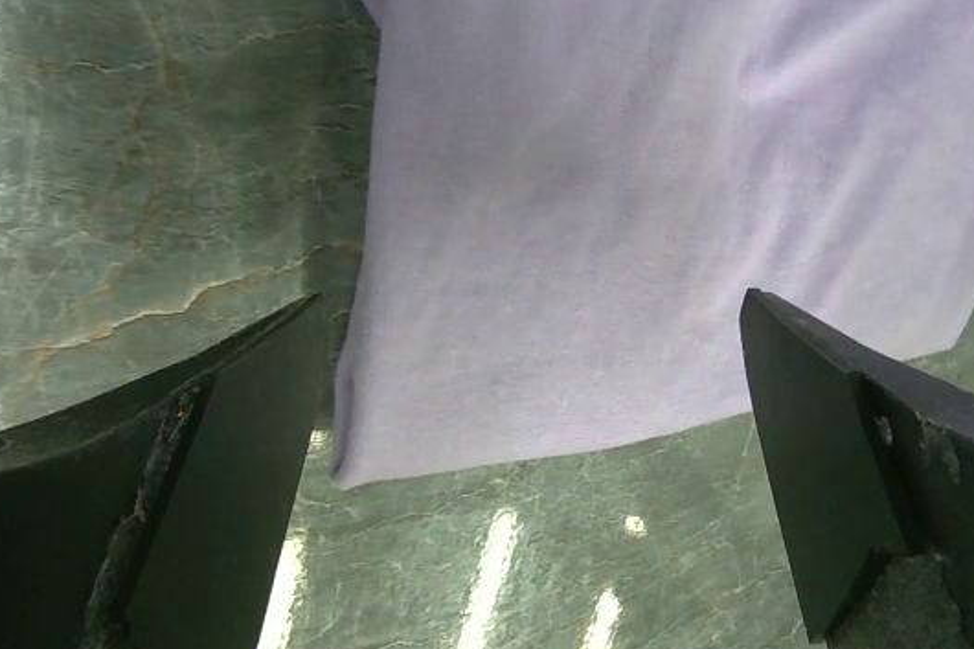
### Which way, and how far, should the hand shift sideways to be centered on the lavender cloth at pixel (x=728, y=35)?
right by 48 mm

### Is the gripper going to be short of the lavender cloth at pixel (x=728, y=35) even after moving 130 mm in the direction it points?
no

